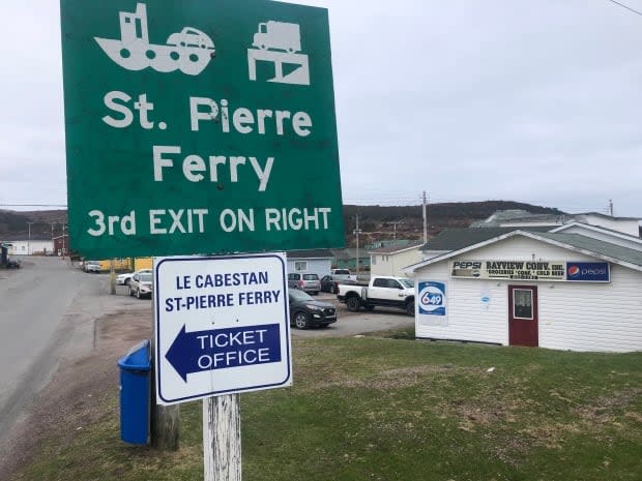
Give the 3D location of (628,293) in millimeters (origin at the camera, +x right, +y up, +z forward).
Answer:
(9054, -1557, 16312)

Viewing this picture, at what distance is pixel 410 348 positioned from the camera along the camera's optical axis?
13.3 meters

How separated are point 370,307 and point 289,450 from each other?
23581 mm

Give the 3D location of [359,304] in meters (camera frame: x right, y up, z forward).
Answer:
(2.06, -3.41, 29.34)

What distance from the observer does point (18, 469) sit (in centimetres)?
630

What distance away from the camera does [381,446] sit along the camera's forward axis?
19.9ft

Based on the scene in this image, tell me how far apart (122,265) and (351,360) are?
61.7m

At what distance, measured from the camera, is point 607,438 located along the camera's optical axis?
6.19 metres

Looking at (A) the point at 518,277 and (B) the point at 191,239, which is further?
(A) the point at 518,277

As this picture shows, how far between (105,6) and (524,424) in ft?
21.0

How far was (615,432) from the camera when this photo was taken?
6340 mm

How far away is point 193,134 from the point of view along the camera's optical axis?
2.29 m

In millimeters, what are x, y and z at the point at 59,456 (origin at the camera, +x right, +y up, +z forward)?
(-3013, -2494, 6375)

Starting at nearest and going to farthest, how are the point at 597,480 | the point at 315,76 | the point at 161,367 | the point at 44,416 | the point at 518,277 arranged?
the point at 161,367, the point at 315,76, the point at 597,480, the point at 44,416, the point at 518,277

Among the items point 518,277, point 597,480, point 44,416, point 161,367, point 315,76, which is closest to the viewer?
point 161,367

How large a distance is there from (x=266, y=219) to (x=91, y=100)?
84 cm

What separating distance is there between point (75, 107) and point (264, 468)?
448cm

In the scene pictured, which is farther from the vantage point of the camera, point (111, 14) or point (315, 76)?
point (315, 76)

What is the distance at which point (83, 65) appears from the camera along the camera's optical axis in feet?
7.03

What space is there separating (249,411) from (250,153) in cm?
583

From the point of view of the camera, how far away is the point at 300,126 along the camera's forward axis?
2.52 metres

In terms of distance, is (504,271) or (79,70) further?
(504,271)

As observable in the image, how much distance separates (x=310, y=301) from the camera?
74.0ft
